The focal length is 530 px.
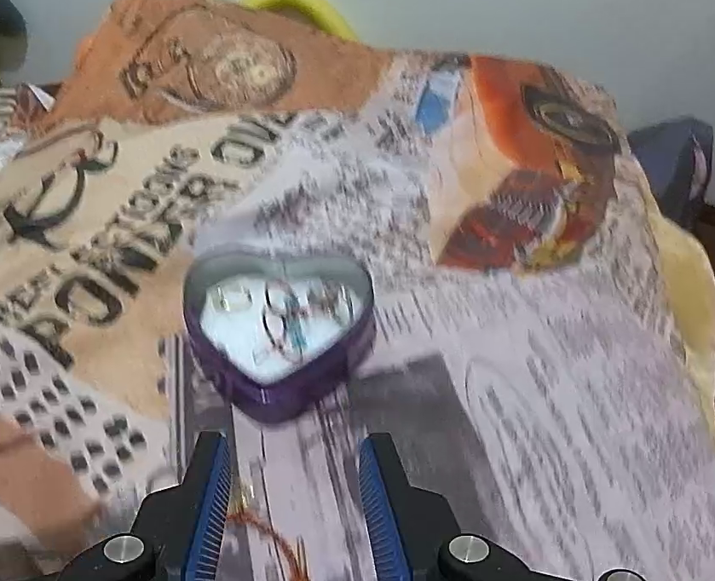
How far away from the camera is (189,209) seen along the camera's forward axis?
33.6 cm

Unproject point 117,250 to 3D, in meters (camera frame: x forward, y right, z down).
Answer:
(0.295, -0.144, -0.025)

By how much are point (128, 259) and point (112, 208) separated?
0.238 feet

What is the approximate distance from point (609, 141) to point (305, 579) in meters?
0.611

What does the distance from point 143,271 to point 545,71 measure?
2.103 ft

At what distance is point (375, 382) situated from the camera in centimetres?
26.4

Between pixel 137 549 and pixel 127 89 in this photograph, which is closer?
pixel 137 549

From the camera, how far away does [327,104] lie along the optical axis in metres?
0.579

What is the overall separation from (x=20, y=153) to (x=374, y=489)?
645 millimetres

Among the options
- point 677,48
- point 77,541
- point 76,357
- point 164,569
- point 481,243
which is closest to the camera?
point 164,569

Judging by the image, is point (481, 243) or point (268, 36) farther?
point (268, 36)

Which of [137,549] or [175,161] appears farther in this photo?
[175,161]

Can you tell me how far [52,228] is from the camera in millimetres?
312

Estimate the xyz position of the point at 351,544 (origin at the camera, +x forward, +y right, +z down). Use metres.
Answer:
(0.194, 0.000, 0.101)

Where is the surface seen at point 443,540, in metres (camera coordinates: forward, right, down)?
(0.081, 0.016, 0.042)

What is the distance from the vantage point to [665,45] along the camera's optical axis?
1.188 metres

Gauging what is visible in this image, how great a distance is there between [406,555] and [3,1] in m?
1.817

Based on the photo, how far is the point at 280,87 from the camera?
58.3 cm

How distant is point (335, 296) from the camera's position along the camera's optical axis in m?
0.277

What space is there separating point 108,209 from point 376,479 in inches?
12.27

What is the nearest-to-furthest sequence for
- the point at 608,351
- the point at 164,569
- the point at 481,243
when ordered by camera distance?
the point at 164,569 < the point at 608,351 < the point at 481,243

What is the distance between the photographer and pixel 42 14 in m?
1.289

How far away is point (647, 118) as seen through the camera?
4.435ft
